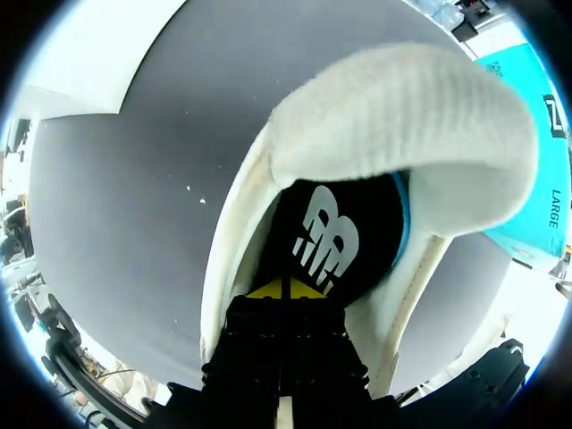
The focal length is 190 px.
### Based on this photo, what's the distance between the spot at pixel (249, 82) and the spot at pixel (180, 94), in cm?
Straight line: 5.8 cm.

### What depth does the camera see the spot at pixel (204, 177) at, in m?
I'd estimate 0.125 m.

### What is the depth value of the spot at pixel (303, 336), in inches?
It's roughly 2.5 in from the lens.

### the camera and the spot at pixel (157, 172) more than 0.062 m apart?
yes

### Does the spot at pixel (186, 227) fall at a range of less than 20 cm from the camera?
yes

